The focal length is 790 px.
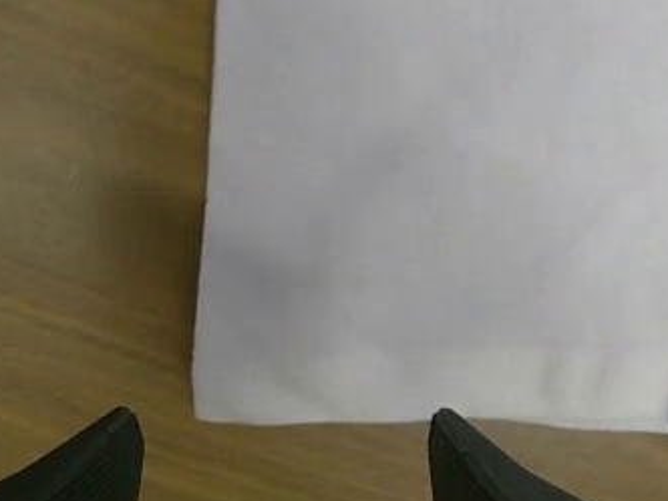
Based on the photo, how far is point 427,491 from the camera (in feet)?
0.68

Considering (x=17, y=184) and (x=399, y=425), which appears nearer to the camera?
(x=17, y=184)

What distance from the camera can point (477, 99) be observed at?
0.17 meters

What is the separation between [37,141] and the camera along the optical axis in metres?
0.17

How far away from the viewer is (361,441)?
0.656 ft

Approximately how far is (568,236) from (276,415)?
8.3cm

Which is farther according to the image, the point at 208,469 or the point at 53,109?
the point at 208,469

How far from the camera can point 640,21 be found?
17.2 cm

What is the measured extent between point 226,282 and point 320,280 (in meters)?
0.02

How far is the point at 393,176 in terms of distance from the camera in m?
0.18

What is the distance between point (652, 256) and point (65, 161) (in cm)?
13.7

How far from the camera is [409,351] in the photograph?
192 millimetres

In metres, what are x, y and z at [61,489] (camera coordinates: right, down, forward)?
(-0.036, 0.032, 0.100)

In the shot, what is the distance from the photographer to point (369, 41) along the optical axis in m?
0.17

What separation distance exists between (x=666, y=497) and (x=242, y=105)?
15.9 centimetres

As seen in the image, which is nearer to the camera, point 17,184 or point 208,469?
point 17,184

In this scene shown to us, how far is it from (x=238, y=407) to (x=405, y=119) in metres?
0.08

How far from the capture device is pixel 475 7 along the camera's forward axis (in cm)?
16.7

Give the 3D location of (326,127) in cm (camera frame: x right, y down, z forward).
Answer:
(-0.2, -2.6, 17.2)

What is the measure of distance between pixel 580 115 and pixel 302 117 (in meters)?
0.06

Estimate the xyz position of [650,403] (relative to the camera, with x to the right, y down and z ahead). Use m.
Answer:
(0.083, 0.040, 0.205)
